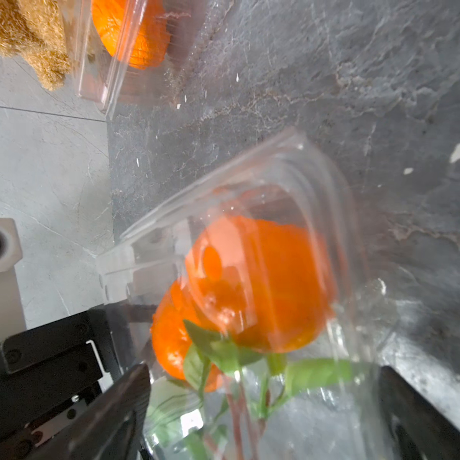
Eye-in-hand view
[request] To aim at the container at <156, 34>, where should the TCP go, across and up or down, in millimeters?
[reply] 87 mm left, then 126 mm up.
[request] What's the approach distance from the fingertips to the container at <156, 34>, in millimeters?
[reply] 182 mm.
